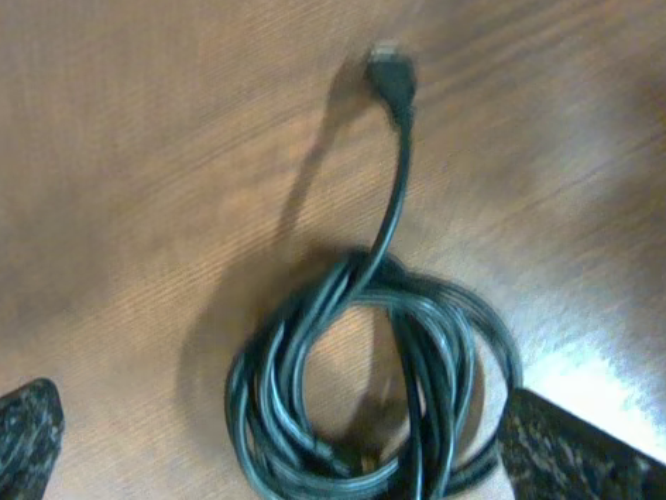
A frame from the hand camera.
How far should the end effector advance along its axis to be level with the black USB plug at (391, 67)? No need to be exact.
Around 7in forward.
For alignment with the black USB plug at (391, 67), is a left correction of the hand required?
no
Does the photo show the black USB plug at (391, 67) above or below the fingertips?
The black USB plug at (391, 67) appears above the fingertips in the photo.
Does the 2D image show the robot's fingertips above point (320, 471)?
Yes.
